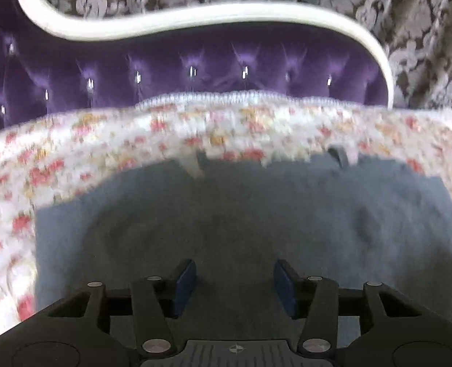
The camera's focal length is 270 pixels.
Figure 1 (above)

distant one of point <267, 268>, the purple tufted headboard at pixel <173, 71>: the purple tufted headboard at pixel <173, 71>
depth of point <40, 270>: 14.6 cm
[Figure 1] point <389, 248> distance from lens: 19.0 cm
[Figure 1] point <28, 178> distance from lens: 25.4 cm
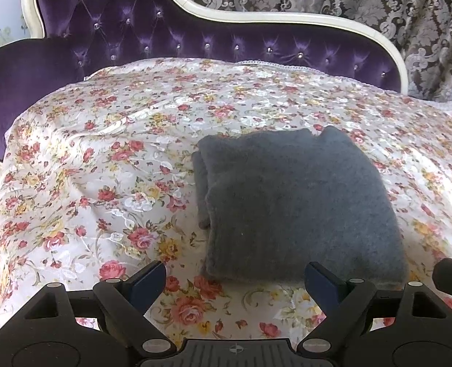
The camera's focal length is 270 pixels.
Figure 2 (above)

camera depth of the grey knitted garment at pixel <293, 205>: 22.2 cm
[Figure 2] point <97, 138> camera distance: 37.3 cm
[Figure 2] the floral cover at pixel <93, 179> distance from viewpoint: 29.8 cm
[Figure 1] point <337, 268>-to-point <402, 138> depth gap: 21.2 cm
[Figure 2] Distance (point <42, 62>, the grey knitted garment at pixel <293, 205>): 69.7 cm
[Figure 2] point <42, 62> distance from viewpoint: 52.7 cm
